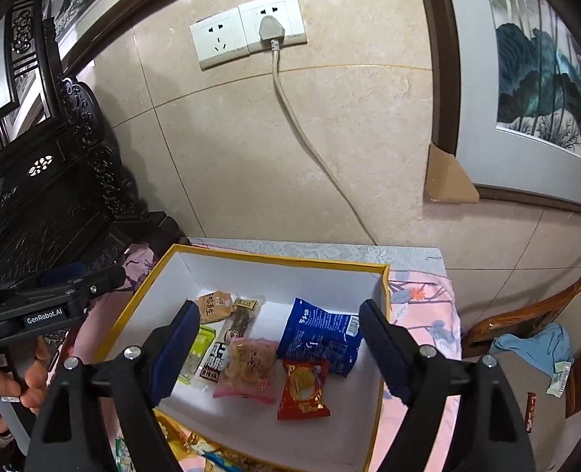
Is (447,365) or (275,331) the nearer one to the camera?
(447,365)

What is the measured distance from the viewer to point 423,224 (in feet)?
1.303

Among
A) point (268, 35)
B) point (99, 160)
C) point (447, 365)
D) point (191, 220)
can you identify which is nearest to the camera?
point (447, 365)

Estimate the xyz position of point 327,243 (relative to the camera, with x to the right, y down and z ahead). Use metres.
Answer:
(0.074, 0.015, 0.475)

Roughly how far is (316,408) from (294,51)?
46.9 cm

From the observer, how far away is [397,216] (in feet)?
1.320

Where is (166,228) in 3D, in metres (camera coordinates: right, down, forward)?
(-0.255, -0.017, 0.447)

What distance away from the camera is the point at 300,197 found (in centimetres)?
42.5

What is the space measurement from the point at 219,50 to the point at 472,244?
579 millimetres

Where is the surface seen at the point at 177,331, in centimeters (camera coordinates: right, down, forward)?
(-4.6, 3.9, 8.4)

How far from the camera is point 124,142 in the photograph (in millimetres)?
411

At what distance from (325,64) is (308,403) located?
44.4 cm

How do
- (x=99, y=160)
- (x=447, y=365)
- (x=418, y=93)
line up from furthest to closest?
(x=99, y=160), (x=418, y=93), (x=447, y=365)

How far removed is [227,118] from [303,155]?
13.9 cm

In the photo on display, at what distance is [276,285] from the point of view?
1.107ft

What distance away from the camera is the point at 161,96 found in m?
0.332

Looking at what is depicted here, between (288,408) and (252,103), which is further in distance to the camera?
(252,103)

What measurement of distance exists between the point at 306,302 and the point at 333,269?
8.9cm

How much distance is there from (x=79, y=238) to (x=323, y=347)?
542 millimetres

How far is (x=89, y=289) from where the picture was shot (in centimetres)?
11.6

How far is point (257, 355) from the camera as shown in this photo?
0.905 feet

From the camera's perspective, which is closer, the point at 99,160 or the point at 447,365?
the point at 447,365

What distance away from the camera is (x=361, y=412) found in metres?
0.226
